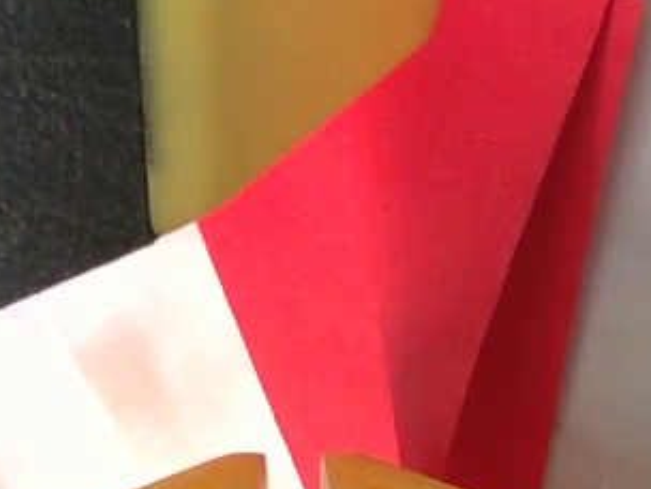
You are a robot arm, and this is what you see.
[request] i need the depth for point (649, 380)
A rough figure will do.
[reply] Roughly 0.09 m.
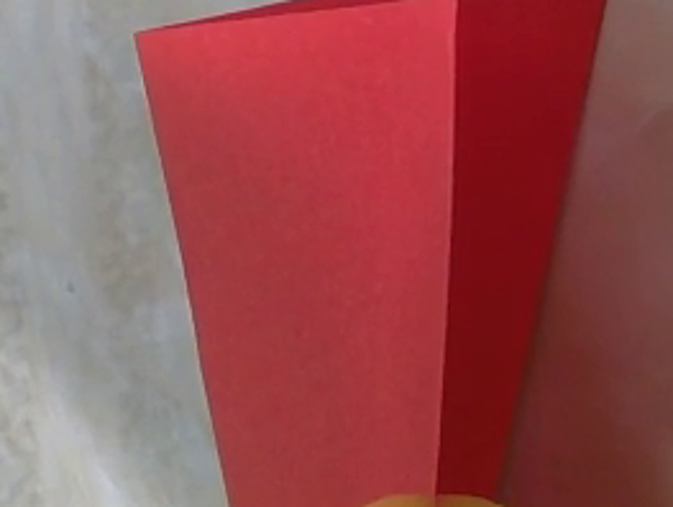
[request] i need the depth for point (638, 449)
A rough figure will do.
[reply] Roughly 0.11 m.
